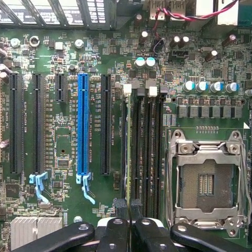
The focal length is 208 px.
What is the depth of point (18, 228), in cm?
18.6
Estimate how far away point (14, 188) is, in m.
0.194
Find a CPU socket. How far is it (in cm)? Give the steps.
Pixel: (209, 180)
Opposite edges: (208, 228), (209, 141)
Span in pixels = sqrt((209 - 208)**2 + (228 - 141)**2) = 87 px
Actual span ~ 8.4 cm
Distance = focal length * actual span / span in pixels = 208 * 8.4 / 87 = 20.1 cm
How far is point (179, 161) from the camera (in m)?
0.189
